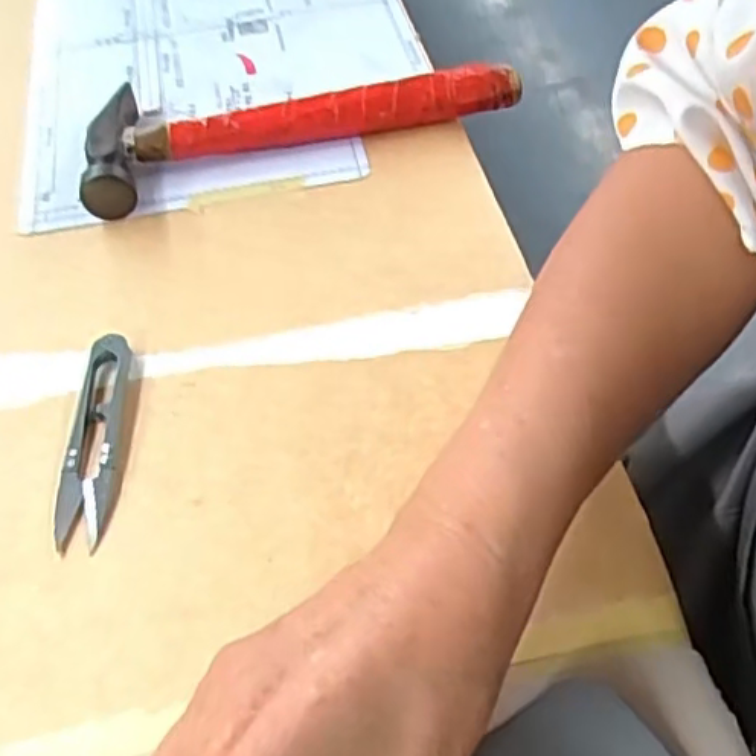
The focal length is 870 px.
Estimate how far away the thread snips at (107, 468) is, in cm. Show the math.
Edge pixels: (111, 333), (61, 554)
Real span across the view ≈ 9.5 cm
Apparent span = sqrt((111 - 61)^2 + (554 - 333)^2) = 227 px
Distance from the camera = focal length * real span / apparent span = 870 * 9.5 / 227 = 36.4 cm
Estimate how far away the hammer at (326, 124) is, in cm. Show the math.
Edge pixels: (78, 199), (517, 73)
Real span across the view ≈ 26.3 cm
Apparent span = sqrt((517 - 78)^2 + (199 - 73)^2) = 457 px
Distance from the camera = focal length * real span / apparent span = 870 * 26.3 / 457 = 50.1 cm
